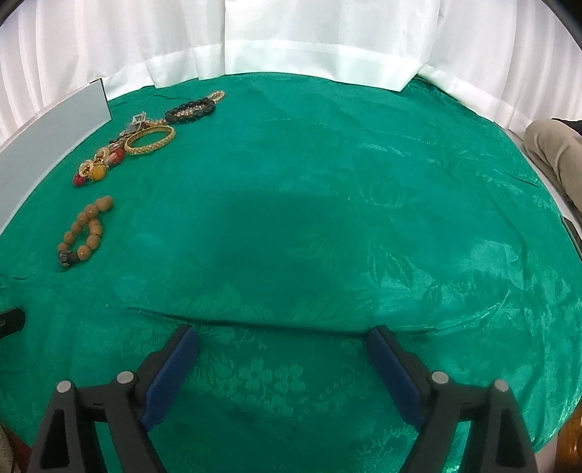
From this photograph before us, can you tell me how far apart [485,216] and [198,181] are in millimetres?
264

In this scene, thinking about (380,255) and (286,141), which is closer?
(380,255)

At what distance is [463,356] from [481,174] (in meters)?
0.250

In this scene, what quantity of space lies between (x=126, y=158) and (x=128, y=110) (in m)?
0.265

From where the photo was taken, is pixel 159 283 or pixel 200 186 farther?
pixel 200 186

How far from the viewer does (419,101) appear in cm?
43.1

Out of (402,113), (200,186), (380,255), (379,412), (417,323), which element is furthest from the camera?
(402,113)

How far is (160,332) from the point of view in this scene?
0.106 metres

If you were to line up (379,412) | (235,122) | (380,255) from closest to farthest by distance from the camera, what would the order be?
(379,412) → (380,255) → (235,122)

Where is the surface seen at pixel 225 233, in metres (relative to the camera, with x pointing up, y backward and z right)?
(0.002, -0.150, -0.041)

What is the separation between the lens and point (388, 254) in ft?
0.467

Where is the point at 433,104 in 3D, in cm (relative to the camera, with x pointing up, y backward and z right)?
(31.9, -43.6, 33.4)

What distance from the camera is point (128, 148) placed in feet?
0.748

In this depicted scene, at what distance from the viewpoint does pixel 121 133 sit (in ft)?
0.911

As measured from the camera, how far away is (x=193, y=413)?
8.1cm

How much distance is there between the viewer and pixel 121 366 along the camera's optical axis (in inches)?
3.53

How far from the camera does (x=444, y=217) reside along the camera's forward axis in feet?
0.557

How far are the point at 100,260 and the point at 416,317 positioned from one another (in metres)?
0.208

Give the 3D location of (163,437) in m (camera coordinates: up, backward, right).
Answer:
(-0.091, -0.070, -0.058)

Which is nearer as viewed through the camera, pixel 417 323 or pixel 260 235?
pixel 417 323

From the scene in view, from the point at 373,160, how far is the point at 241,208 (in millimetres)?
137

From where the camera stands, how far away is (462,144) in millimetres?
287

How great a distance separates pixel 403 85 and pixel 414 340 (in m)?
0.569
